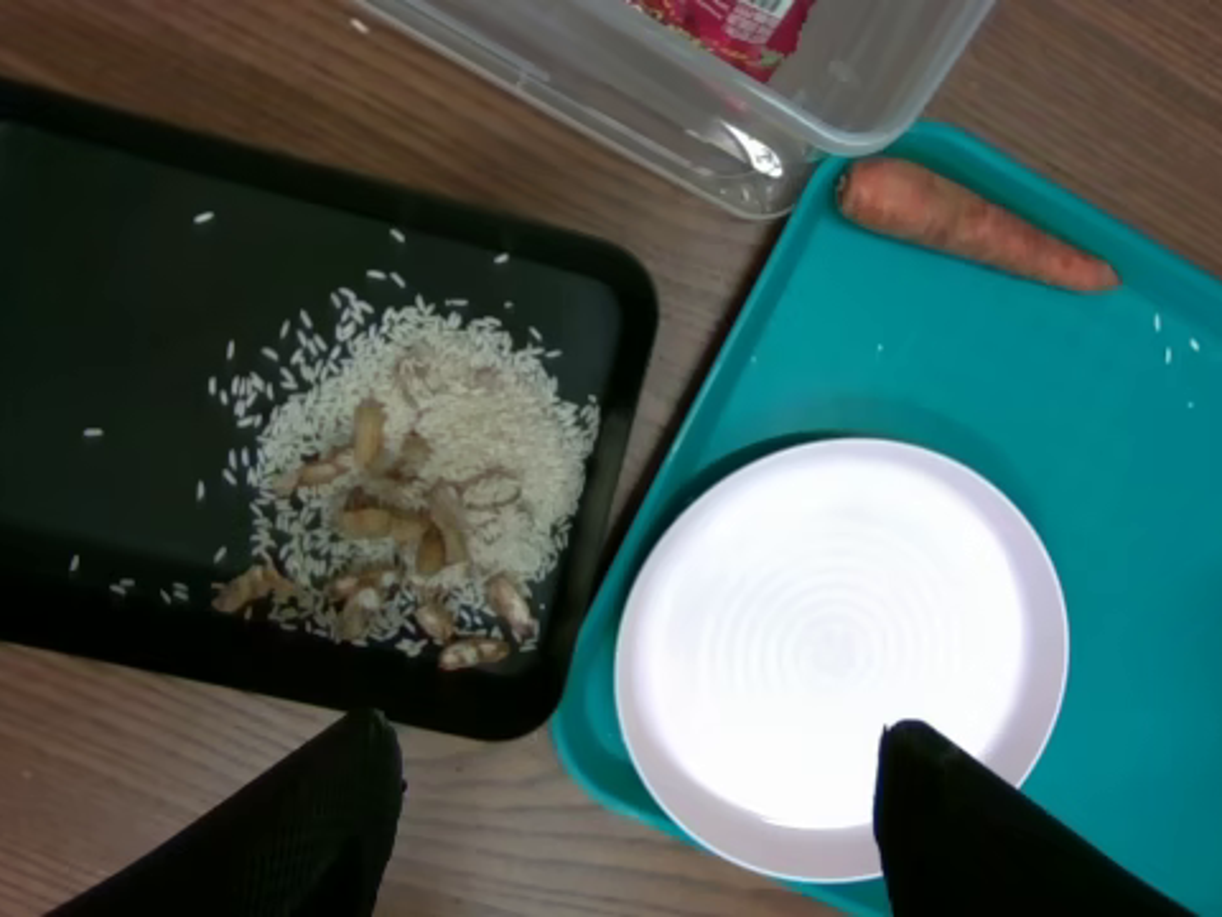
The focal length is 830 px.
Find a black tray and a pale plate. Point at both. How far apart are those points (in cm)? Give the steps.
Black tray: at (36, 301), depth ≈ 30.7 cm
Pale plate: at (846, 599), depth ≈ 34.4 cm
Offset in the image plane ≈ 33.3 cm
Depth offset = 34.4 - 30.7 = 3.7 cm
Distance = sqrt(offset in the image plane^2 + depth offset^2) = sqrt(33.3^2 + 3.7^2) = 33.5 cm
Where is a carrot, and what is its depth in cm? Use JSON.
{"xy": [902, 202], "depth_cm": 30.3}
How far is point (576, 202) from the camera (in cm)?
32.1
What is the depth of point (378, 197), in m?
0.306
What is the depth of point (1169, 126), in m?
0.336
